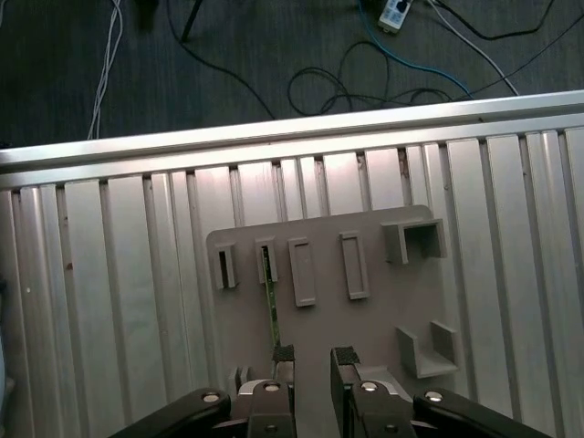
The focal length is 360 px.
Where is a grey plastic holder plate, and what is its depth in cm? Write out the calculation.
Location: (341, 296)
Opposite edges: (220, 340), (443, 312)
Apparent span = sqrt((443 - 220)^2 + (340 - 312)^2) = 225 px
Real span: about 20.5 cm
Distance = focal length * real span / apparent span = 360 * 20.5 / 225 = 32.8 cm
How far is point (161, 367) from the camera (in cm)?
32.4
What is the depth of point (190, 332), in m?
0.327
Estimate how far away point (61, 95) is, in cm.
115.1
